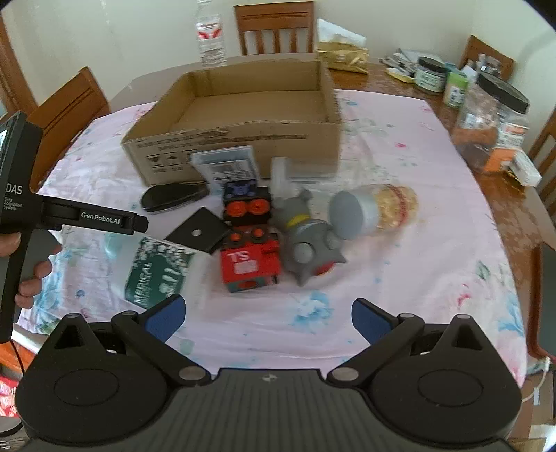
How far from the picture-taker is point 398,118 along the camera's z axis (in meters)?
0.369

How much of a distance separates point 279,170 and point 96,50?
167.5 centimetres

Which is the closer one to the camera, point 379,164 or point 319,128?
point 319,128

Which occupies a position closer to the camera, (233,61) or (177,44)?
(233,61)

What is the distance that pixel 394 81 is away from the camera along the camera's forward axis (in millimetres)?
473

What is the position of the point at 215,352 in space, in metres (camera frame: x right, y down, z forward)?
(-0.044, 0.094, 0.196)

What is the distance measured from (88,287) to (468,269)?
416 millimetres

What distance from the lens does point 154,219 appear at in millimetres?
285

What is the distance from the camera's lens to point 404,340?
6.9 centimetres

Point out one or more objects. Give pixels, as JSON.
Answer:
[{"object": "cardboard box", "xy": [243, 118]}]

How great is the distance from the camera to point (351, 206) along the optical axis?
187 millimetres

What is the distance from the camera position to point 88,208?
0.528ft

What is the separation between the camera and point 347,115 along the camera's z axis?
1.236ft

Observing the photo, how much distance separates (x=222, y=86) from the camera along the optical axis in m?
0.419

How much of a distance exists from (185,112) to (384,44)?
1.266 m

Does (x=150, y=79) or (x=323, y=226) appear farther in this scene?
(x=150, y=79)

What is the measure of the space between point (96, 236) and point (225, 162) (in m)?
0.202

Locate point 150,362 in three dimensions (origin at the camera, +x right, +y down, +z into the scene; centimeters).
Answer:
(-3.2, 3.4, 6.0)
